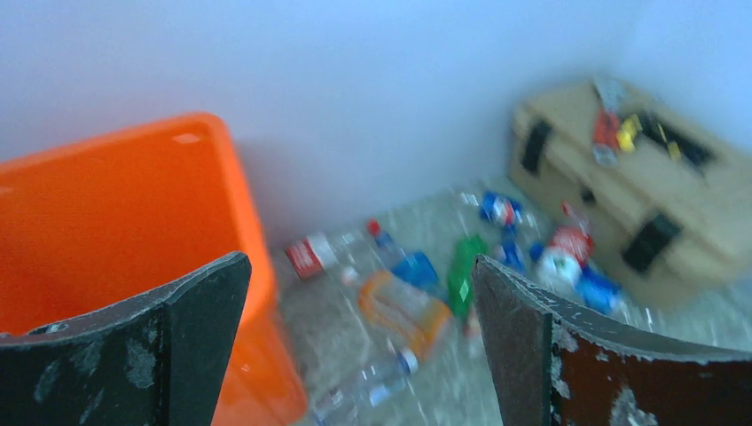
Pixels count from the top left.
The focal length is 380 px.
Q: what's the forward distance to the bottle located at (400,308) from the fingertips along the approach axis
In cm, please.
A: About 17.2 centimetres.
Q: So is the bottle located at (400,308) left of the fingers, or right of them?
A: Right.
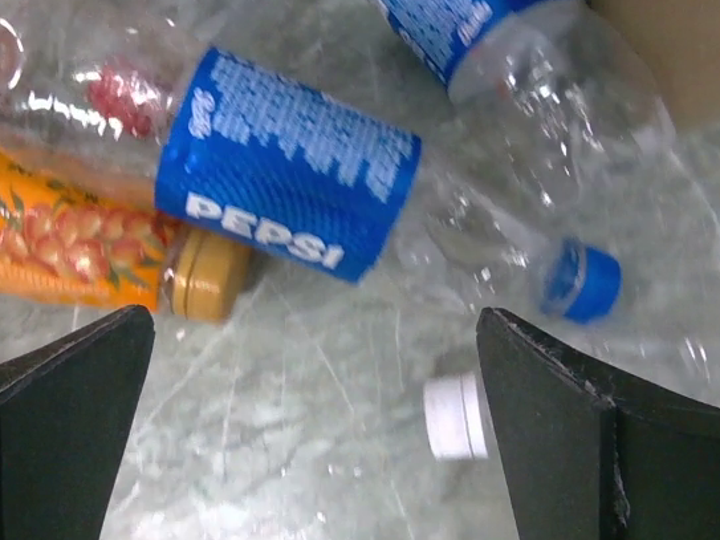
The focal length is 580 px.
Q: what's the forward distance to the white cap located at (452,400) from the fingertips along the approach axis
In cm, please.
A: About 1.3 centimetres.
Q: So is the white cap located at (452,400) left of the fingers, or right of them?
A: Right.
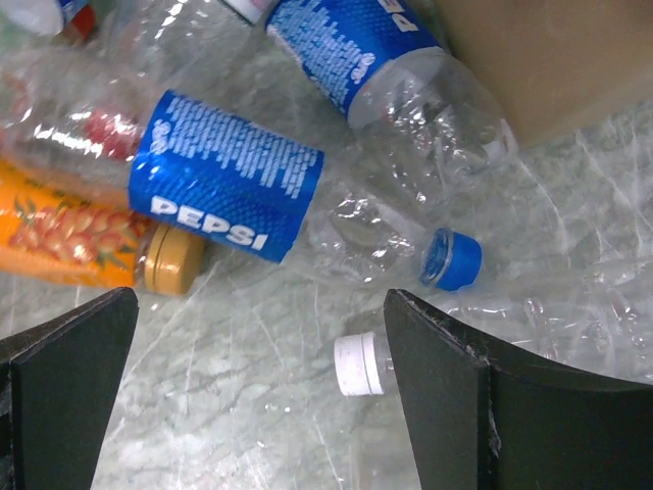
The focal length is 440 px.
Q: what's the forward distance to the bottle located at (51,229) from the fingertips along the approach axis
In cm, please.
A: About 5.4 centimetres.
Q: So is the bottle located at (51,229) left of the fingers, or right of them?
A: Left.
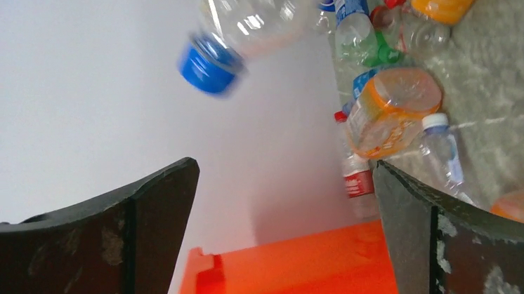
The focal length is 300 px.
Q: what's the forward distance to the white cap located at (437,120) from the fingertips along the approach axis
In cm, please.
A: About 18.6 centimetres.
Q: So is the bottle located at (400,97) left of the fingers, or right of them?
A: Right.
